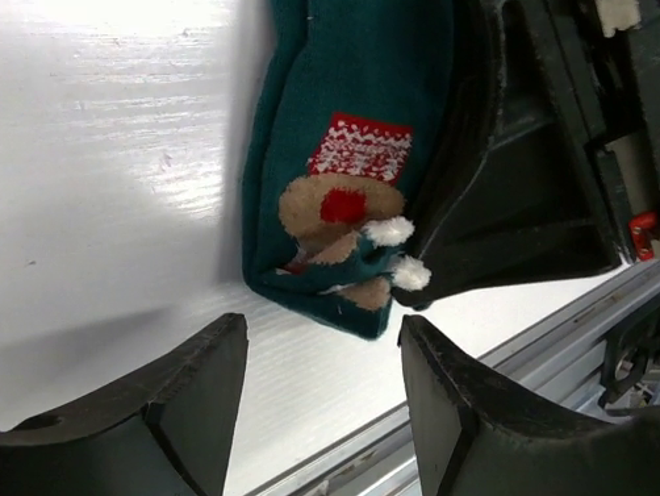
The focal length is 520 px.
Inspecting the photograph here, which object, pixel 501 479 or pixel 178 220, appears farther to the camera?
pixel 178 220

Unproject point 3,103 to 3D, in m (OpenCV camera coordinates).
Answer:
(-0.076, -0.034, 0.122)

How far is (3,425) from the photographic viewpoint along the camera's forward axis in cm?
13.8

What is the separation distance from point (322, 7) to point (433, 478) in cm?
13.4

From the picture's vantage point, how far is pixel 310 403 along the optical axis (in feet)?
0.685

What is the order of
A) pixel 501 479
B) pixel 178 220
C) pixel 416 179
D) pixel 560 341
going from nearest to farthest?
pixel 501 479
pixel 178 220
pixel 416 179
pixel 560 341

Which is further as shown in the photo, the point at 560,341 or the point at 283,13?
the point at 560,341

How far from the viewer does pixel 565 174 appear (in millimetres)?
151

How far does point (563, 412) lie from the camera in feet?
0.247

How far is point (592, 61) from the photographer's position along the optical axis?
0.123m

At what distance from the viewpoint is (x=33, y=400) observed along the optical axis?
0.142m

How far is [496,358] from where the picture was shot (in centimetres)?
29.3

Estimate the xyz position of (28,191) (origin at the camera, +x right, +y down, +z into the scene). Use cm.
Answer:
(-7.5, -1.4, 12.9)

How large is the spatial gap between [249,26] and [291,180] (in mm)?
47

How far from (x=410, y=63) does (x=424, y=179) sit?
3.9 centimetres

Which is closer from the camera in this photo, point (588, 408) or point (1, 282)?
point (1, 282)

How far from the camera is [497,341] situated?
287 mm

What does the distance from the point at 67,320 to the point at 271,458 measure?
0.331 ft

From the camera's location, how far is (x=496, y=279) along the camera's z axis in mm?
182

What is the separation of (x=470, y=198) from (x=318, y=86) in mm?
59

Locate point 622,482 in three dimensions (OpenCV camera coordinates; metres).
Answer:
(0.022, 0.018, 0.037)

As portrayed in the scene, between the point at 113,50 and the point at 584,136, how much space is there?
0.122m

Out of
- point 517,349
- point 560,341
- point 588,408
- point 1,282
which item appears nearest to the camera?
point 1,282
